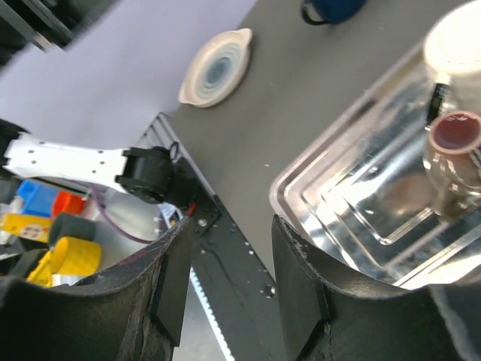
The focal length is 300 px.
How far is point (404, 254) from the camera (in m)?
0.324
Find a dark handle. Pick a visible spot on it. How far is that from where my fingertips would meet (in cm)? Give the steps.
Where the fingertips would meet: at (233, 223), depth ≈ 14.9 cm
Dark handle: at (441, 90), depth ≈ 28.8 cm
Forward = object depth − fingertip depth = 28.8 − 14.9 = 13.9 cm
Right of the fingertips ≈ 20.3 cm
Down from the fingertips ≈ -11.2 cm
Distance = √(forward² + right² + down²) = √(13.9² + 20.3² + (-11.2)²) = 27.0 cm
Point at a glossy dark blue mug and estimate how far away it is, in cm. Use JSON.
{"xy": [334, 13], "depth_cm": 47.5}
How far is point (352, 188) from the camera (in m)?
0.387
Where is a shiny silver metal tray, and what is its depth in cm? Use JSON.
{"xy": [358, 192], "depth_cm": 38.1}
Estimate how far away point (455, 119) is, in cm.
25.7
